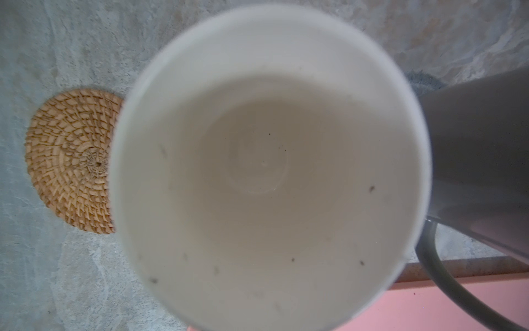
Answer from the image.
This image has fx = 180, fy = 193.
Operator: Depth to the woven rattan coaster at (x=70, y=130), please. Use m. Answer in JSON.
Robot: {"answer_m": 0.142}
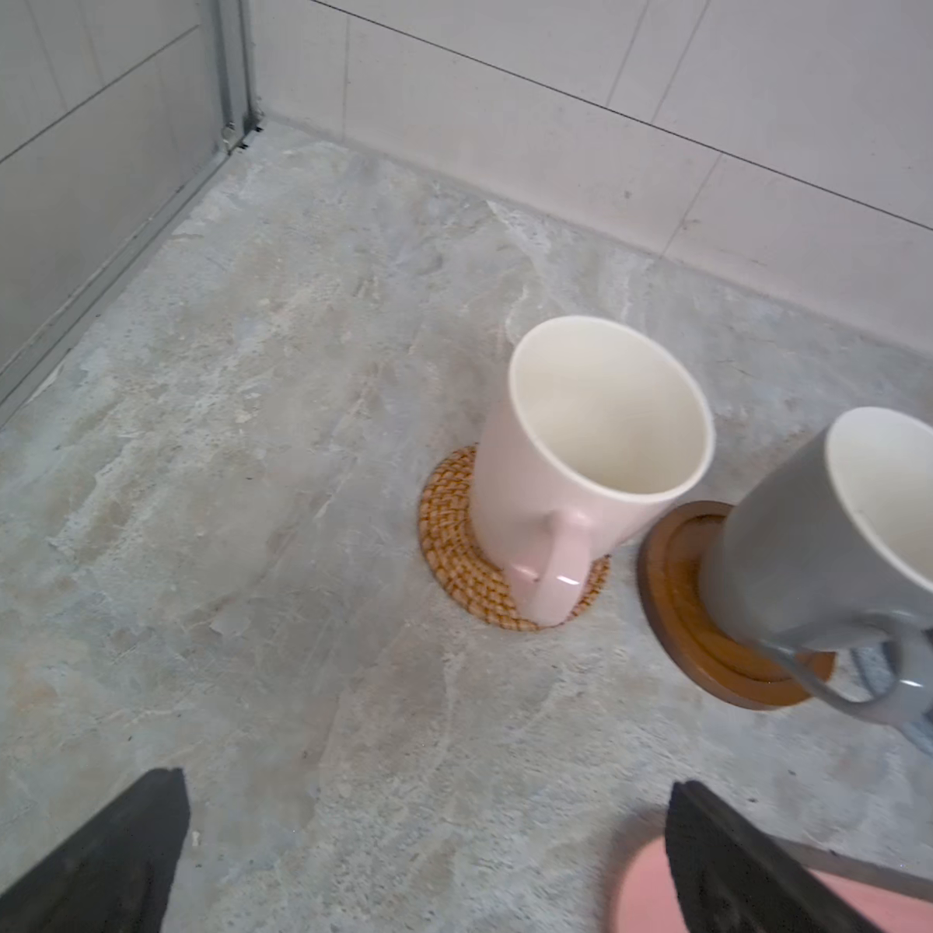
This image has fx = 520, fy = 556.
Operator: Depth to the pink-handled cup at (x=559, y=500), please. Use m. Answer in JSON.
Robot: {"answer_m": 0.190}
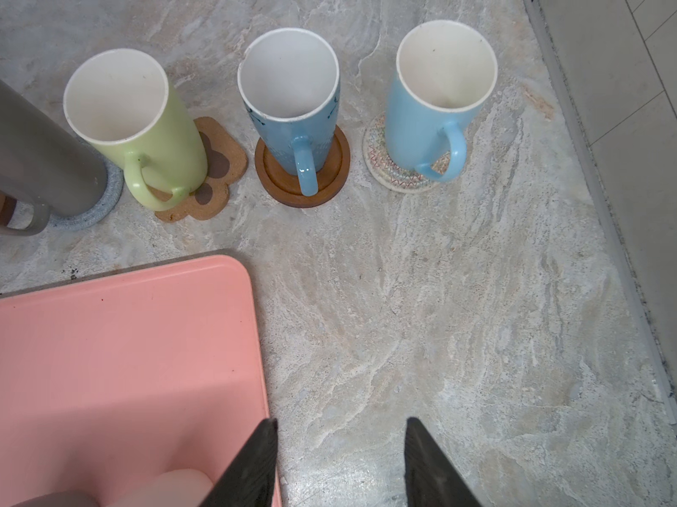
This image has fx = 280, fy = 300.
Operator: Depth to the plain blue cup at (x=443, y=85), please. Use m. Answer in JSON.
Robot: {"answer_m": 0.282}
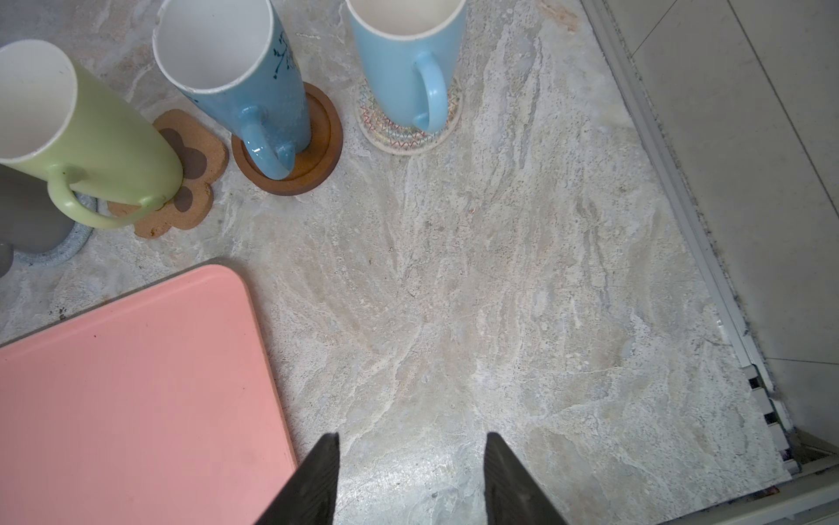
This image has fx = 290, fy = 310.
Operator: Depth to the wooden disc at (x=316, y=161), please. Use m. Answer in JSON.
Robot: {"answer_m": 0.286}
